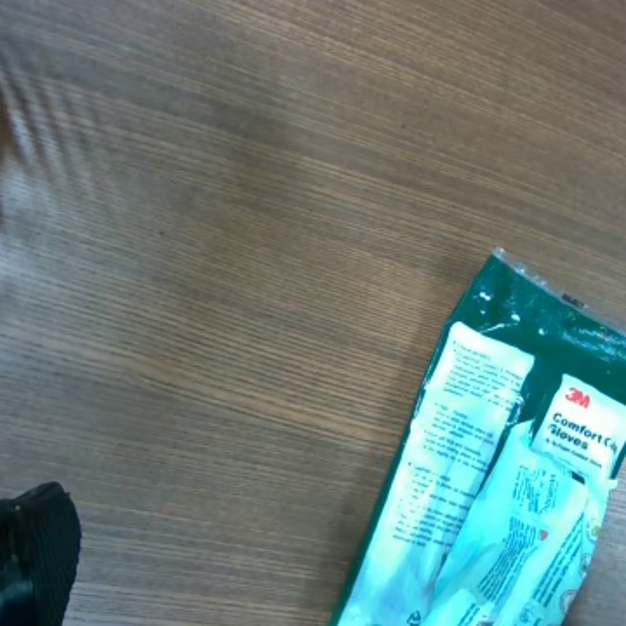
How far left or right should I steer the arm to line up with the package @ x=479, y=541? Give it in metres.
0.041 m to the right
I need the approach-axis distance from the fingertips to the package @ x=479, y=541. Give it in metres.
0.137 m
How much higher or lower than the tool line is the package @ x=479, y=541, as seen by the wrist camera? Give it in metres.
0.159 m down
